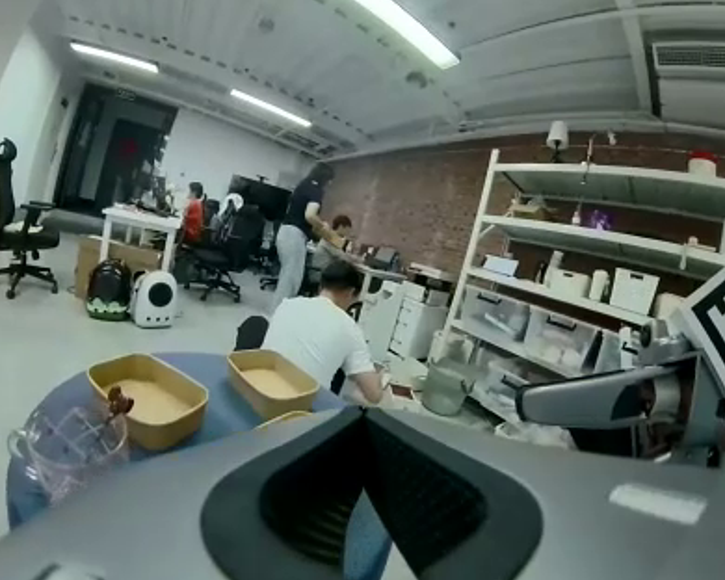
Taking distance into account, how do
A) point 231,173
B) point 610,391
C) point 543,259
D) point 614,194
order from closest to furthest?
point 610,391 < point 614,194 < point 543,259 < point 231,173

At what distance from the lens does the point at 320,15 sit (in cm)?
179.0

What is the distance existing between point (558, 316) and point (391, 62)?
2646mm

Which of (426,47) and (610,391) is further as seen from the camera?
(426,47)

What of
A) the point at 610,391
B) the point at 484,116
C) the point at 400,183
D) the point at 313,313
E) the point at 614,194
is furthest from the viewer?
the point at 400,183

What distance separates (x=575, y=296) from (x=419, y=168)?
101.90 inches

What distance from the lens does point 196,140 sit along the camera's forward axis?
12.794 ft

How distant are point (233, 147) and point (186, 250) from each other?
2.348 meters

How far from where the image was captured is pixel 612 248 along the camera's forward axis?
1.460m

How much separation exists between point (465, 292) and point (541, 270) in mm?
579

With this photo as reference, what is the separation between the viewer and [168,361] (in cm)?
45.0

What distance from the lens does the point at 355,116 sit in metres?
3.741

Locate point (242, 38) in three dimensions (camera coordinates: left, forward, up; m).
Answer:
(1.285, 2.215, 2.675)

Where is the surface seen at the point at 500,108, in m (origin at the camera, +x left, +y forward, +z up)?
(-1.516, 2.540, 1.964)

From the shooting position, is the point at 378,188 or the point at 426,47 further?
the point at 378,188

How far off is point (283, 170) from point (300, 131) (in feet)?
2.721

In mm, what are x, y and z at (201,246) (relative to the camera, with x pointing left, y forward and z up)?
(1933, 3082, 513)

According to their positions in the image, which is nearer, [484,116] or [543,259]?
[543,259]

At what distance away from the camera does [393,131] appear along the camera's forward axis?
3.938 meters

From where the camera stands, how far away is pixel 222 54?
8.355 ft

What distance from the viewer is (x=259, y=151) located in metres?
4.534

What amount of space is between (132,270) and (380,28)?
111.62 inches

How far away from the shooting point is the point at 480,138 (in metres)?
2.763
